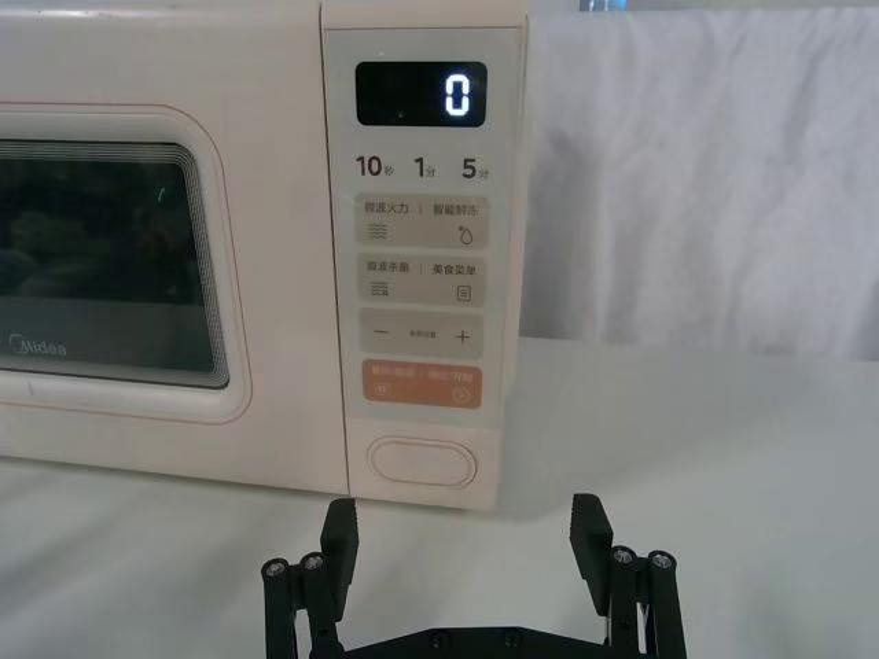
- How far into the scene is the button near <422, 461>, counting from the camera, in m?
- The depth is 0.282 m.
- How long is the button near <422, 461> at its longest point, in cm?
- Around 5.8 cm, longest side.
